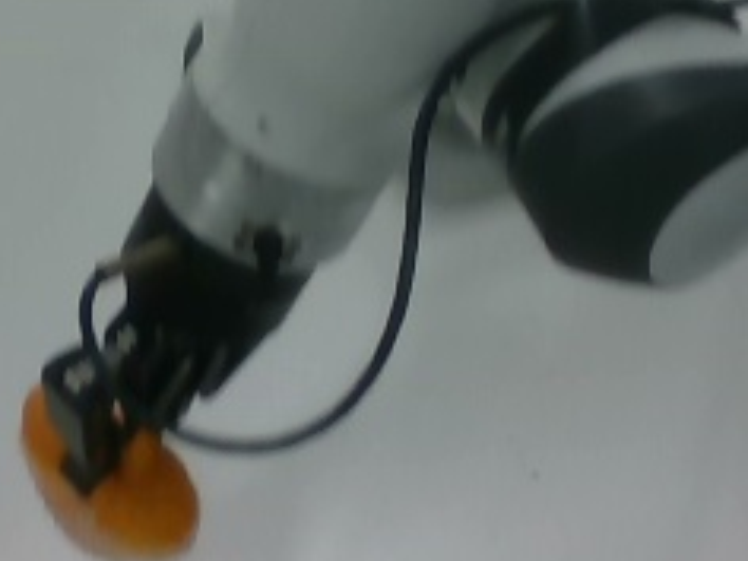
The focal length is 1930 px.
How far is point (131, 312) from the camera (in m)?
0.77
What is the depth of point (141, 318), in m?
0.77
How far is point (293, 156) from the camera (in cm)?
69.2
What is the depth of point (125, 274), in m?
0.77
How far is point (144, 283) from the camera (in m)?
0.76
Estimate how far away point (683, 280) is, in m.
0.68
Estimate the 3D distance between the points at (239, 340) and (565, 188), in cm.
15.5
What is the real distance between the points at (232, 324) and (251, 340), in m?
0.02
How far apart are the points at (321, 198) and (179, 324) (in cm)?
9.1
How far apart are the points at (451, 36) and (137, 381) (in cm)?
21.3
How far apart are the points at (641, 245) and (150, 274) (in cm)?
19.3
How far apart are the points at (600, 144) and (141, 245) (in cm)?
19.0
